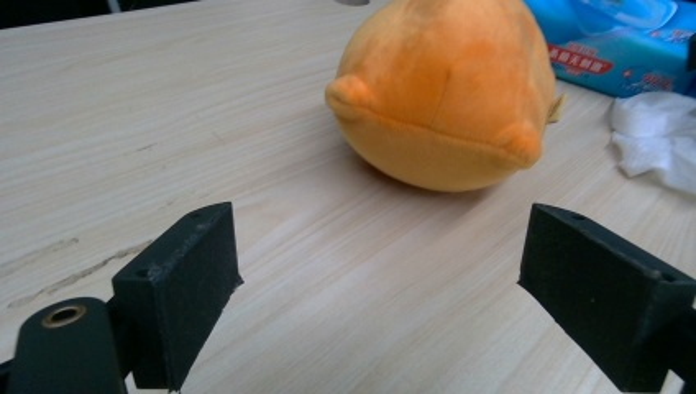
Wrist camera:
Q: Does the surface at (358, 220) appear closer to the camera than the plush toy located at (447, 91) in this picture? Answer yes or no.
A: No
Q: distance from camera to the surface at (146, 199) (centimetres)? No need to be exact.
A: Roughly 21 centimetres from the viewpoint.
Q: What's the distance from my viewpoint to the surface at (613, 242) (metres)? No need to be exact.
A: It's roughly 0.07 metres from the lens.
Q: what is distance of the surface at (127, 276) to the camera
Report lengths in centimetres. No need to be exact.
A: It's about 6 centimetres away.
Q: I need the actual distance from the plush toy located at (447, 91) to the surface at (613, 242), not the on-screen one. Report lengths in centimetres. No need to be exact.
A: Looks like 11 centimetres.
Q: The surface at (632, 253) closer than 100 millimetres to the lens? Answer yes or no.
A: Yes
